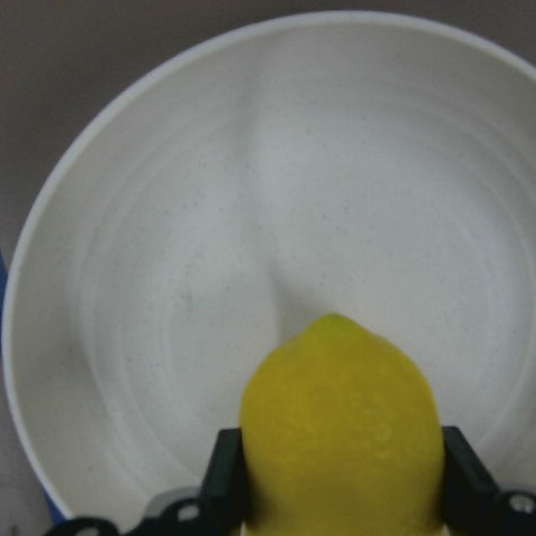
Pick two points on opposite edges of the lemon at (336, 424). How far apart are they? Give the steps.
Real size ~ 5.4 cm
Endpoints: (241, 424), (439, 424)
Apparent size = 439 - 241 = 198 px
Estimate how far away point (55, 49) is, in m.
0.150
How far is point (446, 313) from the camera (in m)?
0.181
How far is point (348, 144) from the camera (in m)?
0.162
